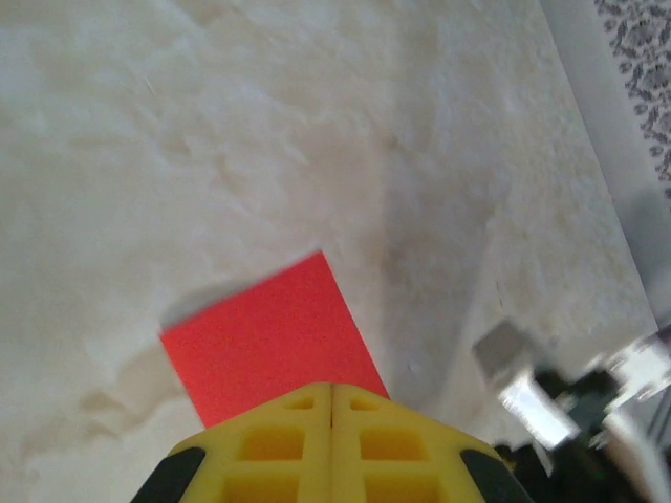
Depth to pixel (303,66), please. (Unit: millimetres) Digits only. 256
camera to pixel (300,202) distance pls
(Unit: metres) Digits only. 0.233
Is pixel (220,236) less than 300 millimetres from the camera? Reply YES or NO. YES.
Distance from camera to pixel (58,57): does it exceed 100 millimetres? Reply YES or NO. YES.
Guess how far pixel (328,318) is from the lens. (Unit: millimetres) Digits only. 227
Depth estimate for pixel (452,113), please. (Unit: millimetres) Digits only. 346
